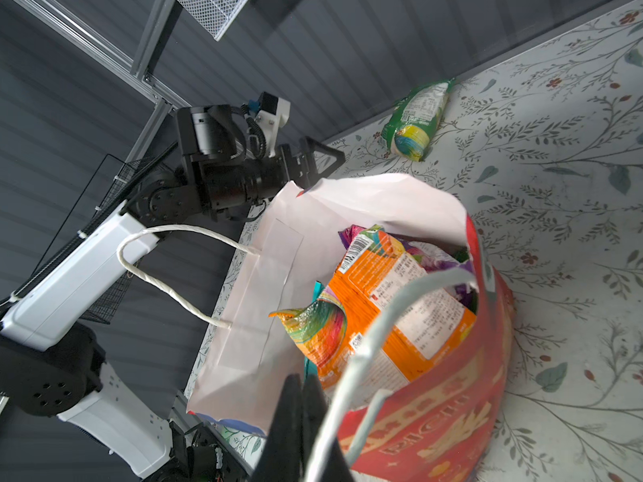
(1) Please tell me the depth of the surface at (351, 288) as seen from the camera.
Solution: 19.8 cm
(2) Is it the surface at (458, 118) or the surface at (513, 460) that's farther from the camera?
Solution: the surface at (458, 118)
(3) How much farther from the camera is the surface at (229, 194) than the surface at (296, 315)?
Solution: 12.4 cm
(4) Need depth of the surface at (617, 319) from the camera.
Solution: 27.2 cm
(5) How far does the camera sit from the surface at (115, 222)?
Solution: 28.7 cm
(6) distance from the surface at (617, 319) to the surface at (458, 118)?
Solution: 34.6 cm
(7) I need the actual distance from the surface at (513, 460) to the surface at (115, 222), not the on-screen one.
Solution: 47.2 cm
